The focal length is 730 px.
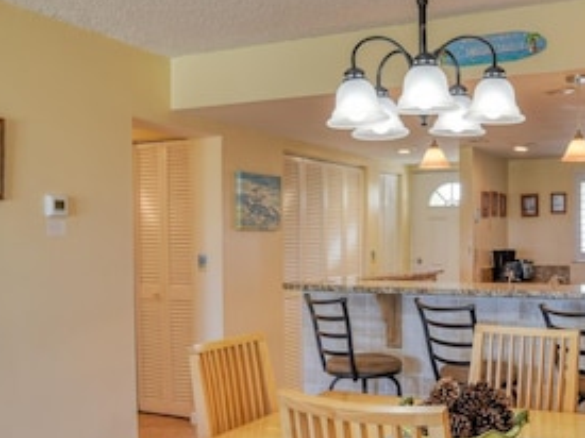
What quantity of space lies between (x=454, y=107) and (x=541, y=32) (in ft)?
5.12

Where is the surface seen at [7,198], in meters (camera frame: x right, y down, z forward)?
(-1.31, -0.08, 3.56)

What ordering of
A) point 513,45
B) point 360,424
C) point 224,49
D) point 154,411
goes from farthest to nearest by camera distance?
1. point 154,411
2. point 224,49
3. point 513,45
4. point 360,424

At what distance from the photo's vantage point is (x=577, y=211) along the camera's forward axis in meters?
7.55

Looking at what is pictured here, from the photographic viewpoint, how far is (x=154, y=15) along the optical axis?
3652mm

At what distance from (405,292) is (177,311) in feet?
6.37

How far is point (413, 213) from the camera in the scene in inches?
314

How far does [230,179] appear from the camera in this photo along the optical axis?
4.88m

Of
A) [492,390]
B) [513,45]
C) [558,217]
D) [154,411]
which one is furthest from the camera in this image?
[558,217]

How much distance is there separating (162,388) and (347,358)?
1.97m

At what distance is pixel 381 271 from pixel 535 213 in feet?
6.19

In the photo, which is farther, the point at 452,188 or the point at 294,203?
the point at 452,188

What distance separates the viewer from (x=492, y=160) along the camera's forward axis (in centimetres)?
721

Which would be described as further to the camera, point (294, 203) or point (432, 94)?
point (294, 203)

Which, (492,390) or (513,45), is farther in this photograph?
(513,45)

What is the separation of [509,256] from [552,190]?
2.94ft

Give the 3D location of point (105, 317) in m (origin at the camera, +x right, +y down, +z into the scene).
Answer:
(-1.00, 0.54, 4.02)

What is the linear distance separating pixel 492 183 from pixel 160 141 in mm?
3610

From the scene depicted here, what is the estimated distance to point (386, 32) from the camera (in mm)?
3768

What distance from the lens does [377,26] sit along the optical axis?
374cm

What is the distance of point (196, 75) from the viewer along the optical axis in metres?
4.39

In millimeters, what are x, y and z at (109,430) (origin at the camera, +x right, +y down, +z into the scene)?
(-985, 1158, 4011)

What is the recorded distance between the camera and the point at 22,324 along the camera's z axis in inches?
141
